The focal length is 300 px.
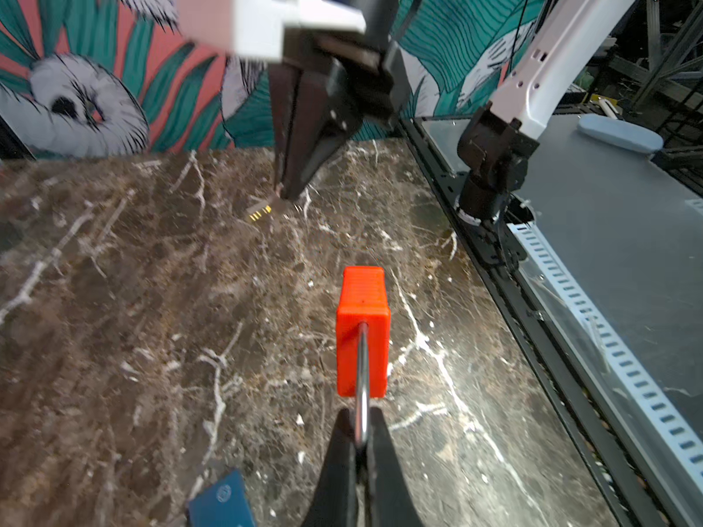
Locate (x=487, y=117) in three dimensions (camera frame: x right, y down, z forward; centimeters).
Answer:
(17.2, -17.2, 36.3)

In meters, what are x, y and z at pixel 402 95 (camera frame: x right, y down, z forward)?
(0.034, -0.105, 0.193)

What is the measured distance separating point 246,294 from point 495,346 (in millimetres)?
304

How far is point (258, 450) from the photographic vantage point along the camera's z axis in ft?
0.90

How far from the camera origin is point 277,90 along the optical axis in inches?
7.10

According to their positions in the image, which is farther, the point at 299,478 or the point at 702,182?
the point at 702,182

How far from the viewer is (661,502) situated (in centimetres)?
25.9

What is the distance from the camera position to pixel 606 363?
0.33m

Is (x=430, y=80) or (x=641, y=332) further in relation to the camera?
(x=430, y=80)

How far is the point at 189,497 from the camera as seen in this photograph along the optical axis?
0.831 ft

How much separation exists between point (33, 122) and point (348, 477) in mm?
789

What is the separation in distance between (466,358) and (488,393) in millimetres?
38

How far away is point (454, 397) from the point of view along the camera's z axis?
307mm

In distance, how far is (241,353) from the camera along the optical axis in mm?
328

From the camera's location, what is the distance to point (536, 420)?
29.6cm

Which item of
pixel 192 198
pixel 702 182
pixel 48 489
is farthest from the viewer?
pixel 702 182

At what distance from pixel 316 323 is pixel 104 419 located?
21.0cm
